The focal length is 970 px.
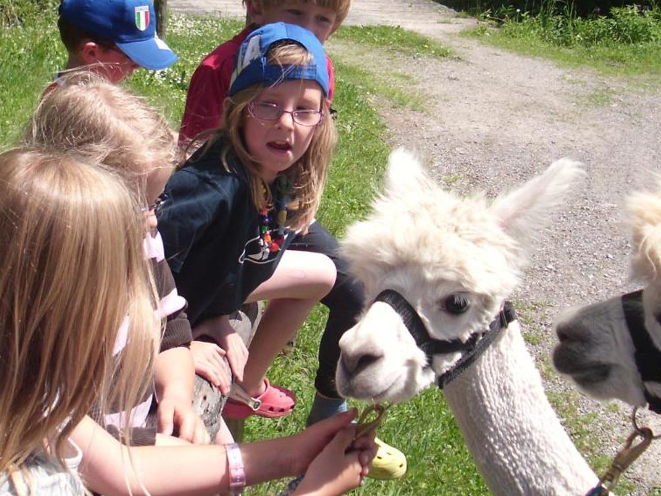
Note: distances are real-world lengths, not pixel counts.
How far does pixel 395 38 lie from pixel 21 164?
10362mm

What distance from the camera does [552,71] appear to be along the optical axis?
11.0 metres

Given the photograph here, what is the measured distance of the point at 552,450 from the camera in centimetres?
214

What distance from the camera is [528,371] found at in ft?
7.28

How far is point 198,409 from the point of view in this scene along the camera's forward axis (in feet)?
8.35

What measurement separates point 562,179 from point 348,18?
432 inches

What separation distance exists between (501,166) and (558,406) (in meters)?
3.43

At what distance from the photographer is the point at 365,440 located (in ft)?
6.38

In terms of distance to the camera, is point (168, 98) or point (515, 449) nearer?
point (515, 449)

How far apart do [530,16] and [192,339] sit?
11539 mm

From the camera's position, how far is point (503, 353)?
2173 mm

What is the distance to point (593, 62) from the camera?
11577mm

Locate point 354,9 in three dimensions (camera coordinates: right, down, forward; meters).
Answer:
(0.33, -3.33, 13.33)

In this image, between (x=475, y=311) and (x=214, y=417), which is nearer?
(x=475, y=311)

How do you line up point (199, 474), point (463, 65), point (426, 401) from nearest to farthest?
1. point (199, 474)
2. point (426, 401)
3. point (463, 65)

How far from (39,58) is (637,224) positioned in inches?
281

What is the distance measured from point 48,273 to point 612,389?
121 cm

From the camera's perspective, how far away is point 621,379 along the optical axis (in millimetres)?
2089

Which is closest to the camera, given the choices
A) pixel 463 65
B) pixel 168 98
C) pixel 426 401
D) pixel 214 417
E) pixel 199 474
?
pixel 199 474

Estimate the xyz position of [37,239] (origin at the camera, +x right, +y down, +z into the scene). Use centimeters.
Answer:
(-47, -1, 156)

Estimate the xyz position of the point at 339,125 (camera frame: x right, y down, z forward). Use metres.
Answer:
(0.07, -0.94, 7.40)

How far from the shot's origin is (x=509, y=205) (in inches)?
85.6

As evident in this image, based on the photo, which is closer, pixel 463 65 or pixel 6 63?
pixel 6 63
